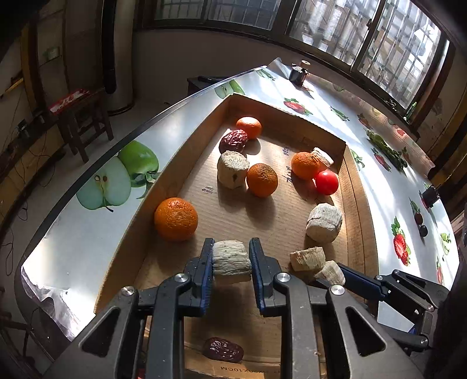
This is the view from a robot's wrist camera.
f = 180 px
Determine the physical width of the wrinkled dark-red date at (233, 140). In cm, please. Answer: approximately 3.1 centimetres
Find the depth of the red tomato at (326, 182). In cm, please. Answer: approximately 18.6 centimetres
How far away from the viewer does the wrinkled dark-red date at (233, 140) sit in cm? Answer: approximately 18.3 centimetres
